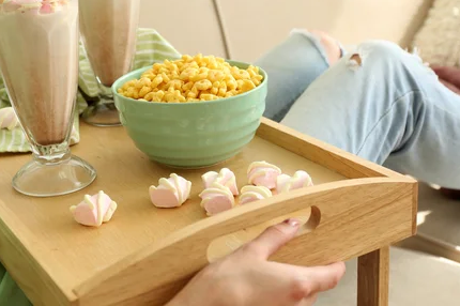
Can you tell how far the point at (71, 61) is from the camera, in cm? ~100 cm
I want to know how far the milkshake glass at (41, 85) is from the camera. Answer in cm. ~99 cm
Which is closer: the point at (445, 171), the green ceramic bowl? the green ceramic bowl
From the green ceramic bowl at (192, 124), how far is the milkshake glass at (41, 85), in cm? ~15 cm
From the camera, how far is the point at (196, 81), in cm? ~104 cm
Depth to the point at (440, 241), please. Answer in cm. ~130 cm
